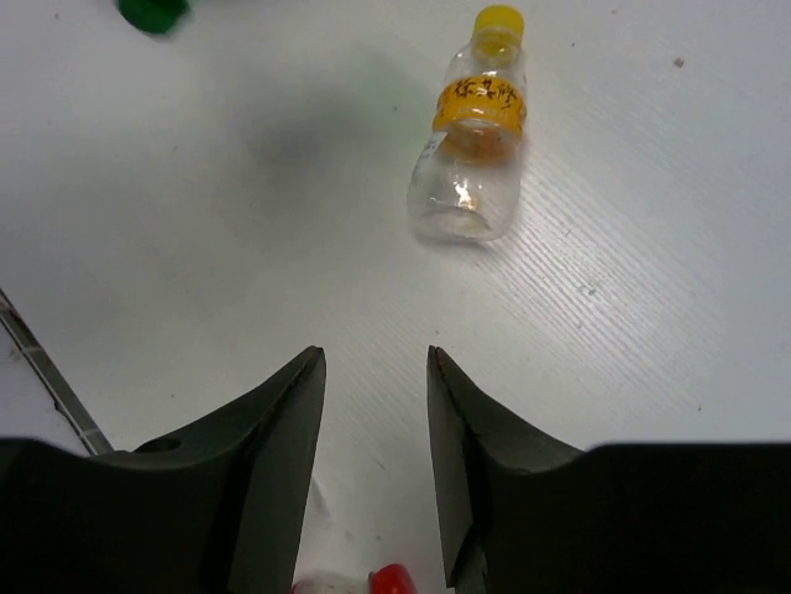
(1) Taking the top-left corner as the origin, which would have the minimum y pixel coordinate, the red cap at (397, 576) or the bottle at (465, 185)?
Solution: the bottle
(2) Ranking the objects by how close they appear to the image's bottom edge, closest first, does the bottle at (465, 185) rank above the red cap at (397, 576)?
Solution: no
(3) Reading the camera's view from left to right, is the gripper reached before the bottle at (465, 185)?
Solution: yes
